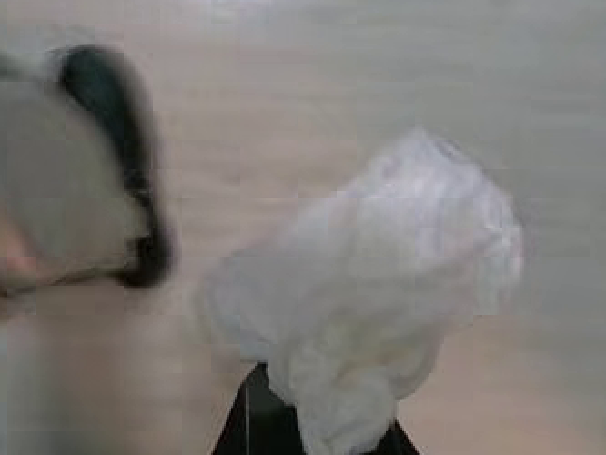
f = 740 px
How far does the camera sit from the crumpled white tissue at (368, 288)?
Its depth is about 8.8 cm.
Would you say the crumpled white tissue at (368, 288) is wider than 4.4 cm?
No.
